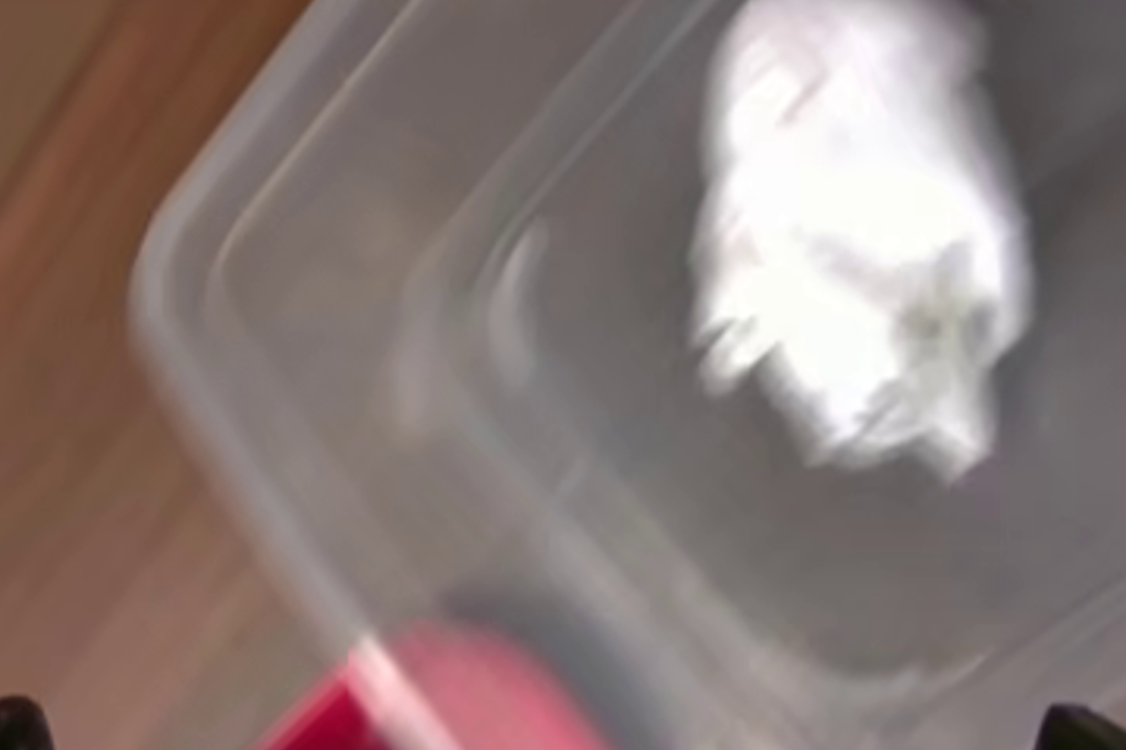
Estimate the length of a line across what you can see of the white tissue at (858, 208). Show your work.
Actual size ≈ 6.6 cm
Endpoints: (706, 195), (1025, 224)
Size in pixels = √((1025 − 706)² + (224 − 195)²) = 320 px
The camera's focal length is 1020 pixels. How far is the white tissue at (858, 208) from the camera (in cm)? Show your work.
Distance = focal length × actual size ÷ size in pixels = 1020 × 6.6 ÷ 320 = 21.0 cm
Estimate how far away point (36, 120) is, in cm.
35.3
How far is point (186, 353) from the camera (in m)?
0.329
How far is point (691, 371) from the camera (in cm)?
25.6
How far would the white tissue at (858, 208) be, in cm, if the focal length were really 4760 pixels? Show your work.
Distance = focal length × actual size ÷ size in pixels = 4760 × 6.6 ÷ 320 = 98.2 cm
